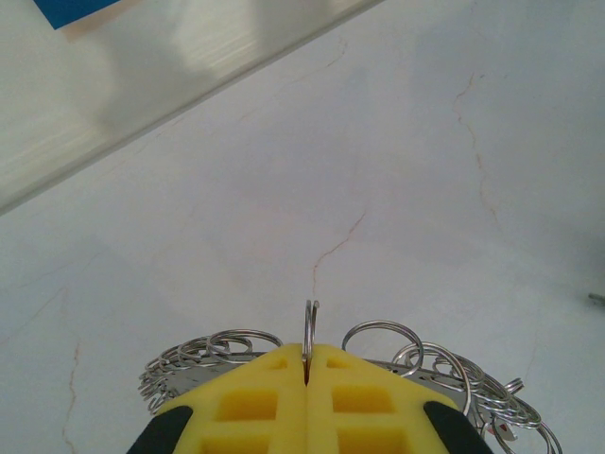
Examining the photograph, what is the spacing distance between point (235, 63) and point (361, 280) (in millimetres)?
373

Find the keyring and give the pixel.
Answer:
[310,326]

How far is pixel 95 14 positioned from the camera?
38.9 centimetres

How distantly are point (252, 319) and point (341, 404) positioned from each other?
0.230m

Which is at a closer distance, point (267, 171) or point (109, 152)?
point (267, 171)

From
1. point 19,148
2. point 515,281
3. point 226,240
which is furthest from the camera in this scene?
point 19,148

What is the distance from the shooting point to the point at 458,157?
35.5cm

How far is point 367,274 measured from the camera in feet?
0.982

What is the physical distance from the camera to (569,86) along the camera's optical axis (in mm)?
385

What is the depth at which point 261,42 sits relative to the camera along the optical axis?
0.517m

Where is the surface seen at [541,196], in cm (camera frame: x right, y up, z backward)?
(20.3, 2.6, -31.4)

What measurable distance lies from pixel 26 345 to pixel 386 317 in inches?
11.87

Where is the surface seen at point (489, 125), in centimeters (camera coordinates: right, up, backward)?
(18.8, 10.2, -37.2)

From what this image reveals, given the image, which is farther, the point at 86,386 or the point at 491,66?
the point at 491,66

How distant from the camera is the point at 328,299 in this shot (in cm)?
29.3

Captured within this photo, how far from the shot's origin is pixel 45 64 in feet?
1.275

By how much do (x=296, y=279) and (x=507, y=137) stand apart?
0.811 feet

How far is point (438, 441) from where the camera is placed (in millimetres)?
55
